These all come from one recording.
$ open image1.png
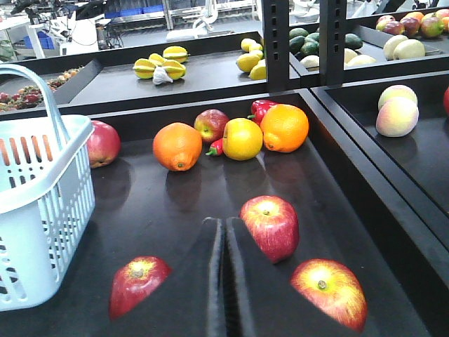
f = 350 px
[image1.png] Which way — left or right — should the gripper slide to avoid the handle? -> right
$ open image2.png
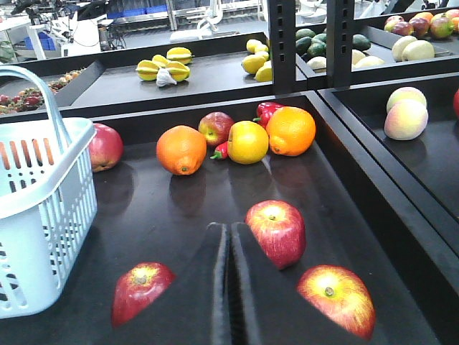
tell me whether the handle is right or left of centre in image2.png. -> left
